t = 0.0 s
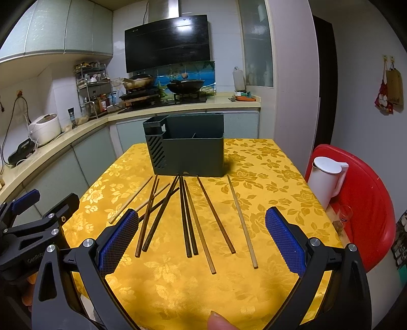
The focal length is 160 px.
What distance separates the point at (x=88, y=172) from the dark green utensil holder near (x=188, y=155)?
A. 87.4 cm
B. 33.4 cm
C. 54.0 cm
A
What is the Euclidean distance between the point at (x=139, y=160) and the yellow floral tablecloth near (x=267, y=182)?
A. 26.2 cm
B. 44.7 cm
B
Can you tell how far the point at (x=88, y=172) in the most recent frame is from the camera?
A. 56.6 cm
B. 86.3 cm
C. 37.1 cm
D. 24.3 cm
B
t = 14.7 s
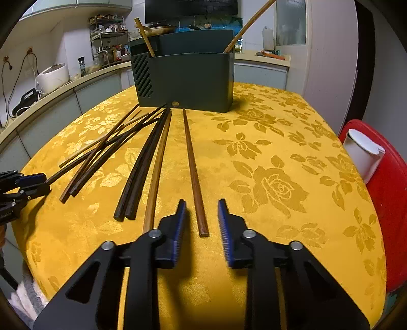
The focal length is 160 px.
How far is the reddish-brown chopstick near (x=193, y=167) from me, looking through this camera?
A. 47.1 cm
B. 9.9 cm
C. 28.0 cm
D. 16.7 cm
D
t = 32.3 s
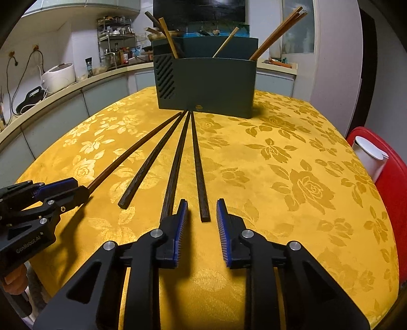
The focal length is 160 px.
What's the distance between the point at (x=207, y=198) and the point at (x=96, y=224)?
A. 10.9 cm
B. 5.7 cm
A
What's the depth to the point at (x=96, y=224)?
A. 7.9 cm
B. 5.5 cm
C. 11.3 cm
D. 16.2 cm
C
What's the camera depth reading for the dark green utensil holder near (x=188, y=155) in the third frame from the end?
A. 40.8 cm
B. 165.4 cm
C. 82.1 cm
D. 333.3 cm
A
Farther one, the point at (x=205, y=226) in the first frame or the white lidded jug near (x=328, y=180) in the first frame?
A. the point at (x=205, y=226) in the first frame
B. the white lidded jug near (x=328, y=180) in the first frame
B
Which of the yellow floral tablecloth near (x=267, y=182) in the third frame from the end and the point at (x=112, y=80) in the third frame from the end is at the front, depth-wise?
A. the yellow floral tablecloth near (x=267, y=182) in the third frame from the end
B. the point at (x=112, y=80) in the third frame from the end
A
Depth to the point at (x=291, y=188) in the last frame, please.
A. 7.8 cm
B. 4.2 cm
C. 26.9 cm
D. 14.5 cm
D
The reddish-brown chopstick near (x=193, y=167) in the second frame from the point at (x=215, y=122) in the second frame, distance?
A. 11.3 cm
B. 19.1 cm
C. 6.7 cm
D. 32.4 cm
A
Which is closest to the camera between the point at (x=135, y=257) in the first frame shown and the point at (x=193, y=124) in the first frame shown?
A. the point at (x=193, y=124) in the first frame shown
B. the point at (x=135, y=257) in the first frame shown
B
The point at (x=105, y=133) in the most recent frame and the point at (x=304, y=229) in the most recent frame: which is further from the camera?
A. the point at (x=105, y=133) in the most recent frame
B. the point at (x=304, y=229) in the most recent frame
A
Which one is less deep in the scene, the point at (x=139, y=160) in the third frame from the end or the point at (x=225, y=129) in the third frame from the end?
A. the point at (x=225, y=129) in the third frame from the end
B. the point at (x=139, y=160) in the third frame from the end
B
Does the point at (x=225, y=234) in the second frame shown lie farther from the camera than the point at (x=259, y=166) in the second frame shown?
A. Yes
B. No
B
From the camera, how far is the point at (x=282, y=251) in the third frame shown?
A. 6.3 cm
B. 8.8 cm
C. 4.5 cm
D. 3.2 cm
A
